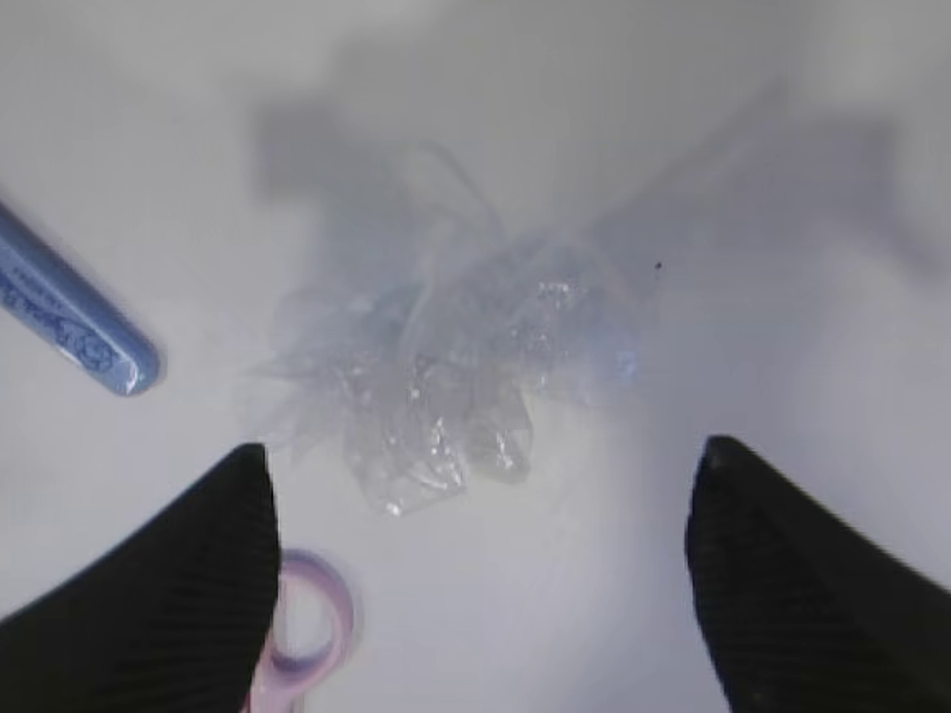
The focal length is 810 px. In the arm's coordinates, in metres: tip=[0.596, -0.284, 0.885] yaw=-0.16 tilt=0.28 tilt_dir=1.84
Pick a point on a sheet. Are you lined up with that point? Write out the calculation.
Sheet: pixel (453, 364)
Where the gripper would land: (513, 333)
Offset right in the picture ≈ -0.016 m
Offset up in the picture ≈ -0.009 m
Picture right, in the arm's axes = (cos(yaw), sin(yaw)) = (cos(-0.16), sin(-0.16)) = (0.987, -0.159)
Picture up, in the arm's axes = (-sin(yaw), cos(yaw)) = (0.159, 0.987)
Move = offset right · picture right + offset up · picture up = -0.016 · (0.987, -0.159) + (-0.009) · (0.159, 0.987) = (-0.017, -0.006) m
Goal = tip + move = (0.596, -0.284) + (-0.017, -0.006) = (0.579, -0.290) m
Length of the move = √((-0.017)² + (-0.006)²) = 0.018 m
Lined up (within 0.02 m)? 0.018 < 0.02, so yes
